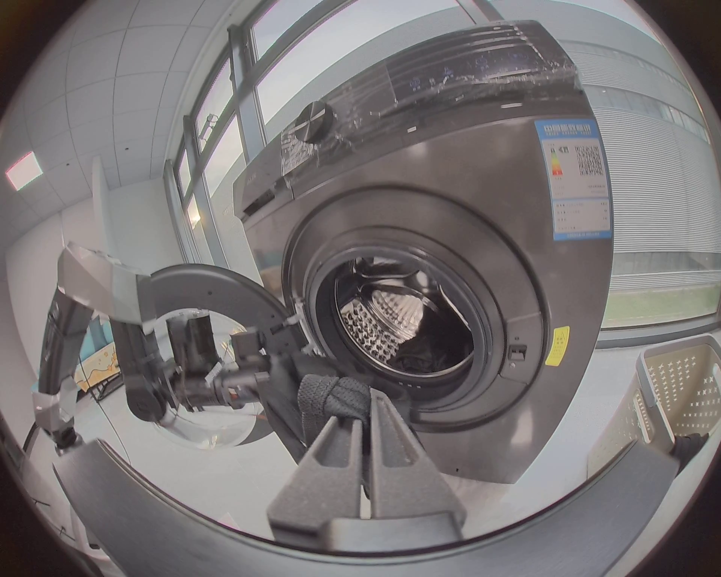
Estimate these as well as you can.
1. Order the surface at (392, 215) and the surface at (269, 266) by distance to the camera: which is closest?
a: the surface at (392, 215)
b: the surface at (269, 266)
a
2. How far away does the surface at (460, 245) sit from the point where this was shot?
a: 19 cm
b: 37 cm
c: 73 cm
a
3. distance camera the surface at (502, 374)
a: 21 cm
b: 38 cm
a
4. What is the distance between the surface at (269, 266) and the surface at (349, 228), measured point to point?
a: 36 cm
b: 22 cm
b
5. depth of the surface at (367, 280)
a: 65 cm
b: 132 cm
a
6. What's the camera depth reading for the surface at (508, 234)?
a: 2 cm
b: 8 cm
c: 4 cm
d: 15 cm
d
7. What's the distance from my viewpoint to the surface at (349, 228)?
a: 15 cm
b: 45 cm
c: 79 cm
d: 26 cm
d
8. If you measured straight from the surface at (460, 245) to the surface at (392, 215) with a ruler, what would you get?
a: 8 cm
b: 12 cm
a
